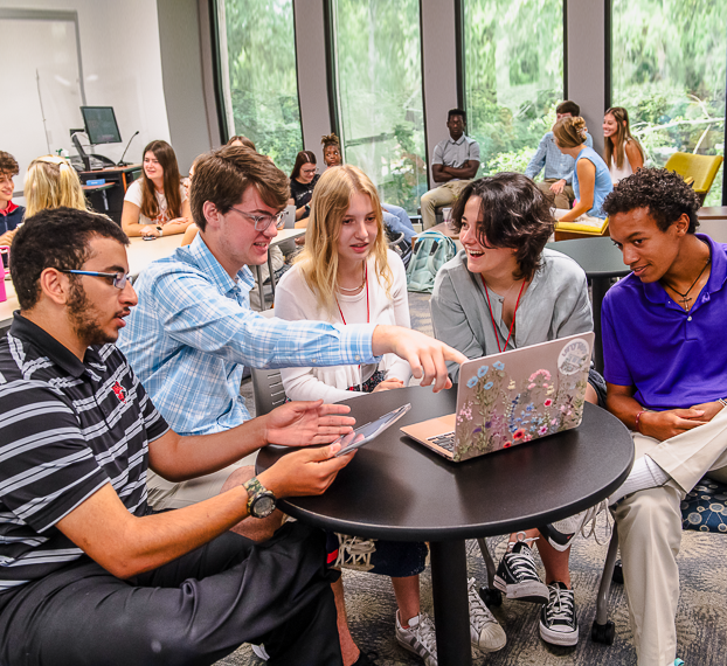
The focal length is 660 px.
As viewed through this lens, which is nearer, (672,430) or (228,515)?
(228,515)

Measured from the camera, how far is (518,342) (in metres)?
2.02

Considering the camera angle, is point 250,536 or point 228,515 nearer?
point 228,515

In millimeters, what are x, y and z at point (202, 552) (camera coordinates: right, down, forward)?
(-352, 480, 1455)

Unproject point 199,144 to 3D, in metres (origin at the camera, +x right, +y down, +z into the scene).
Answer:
(-2.37, -2.72, 9.59)

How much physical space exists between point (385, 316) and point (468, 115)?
6.63m

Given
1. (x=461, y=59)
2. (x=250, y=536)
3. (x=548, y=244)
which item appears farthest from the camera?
(x=461, y=59)

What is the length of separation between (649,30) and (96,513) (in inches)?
302

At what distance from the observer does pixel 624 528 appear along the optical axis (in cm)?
159

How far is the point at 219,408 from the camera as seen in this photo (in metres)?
1.85

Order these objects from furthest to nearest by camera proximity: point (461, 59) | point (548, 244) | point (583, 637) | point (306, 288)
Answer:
point (461, 59)
point (548, 244)
point (306, 288)
point (583, 637)

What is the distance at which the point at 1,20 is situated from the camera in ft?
25.6

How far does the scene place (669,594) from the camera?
1.52 m

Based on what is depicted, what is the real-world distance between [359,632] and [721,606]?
106 centimetres

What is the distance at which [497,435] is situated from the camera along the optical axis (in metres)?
1.34

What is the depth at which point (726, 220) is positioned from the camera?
153 inches

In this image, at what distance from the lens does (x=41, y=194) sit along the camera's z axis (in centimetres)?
355

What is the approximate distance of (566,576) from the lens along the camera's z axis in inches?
77.7

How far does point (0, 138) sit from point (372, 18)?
4.77 metres

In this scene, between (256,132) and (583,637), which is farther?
(256,132)

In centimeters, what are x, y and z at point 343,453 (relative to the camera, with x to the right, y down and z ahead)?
(-4, 23, 128)

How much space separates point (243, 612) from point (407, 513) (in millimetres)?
362

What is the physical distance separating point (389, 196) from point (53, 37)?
4687 mm
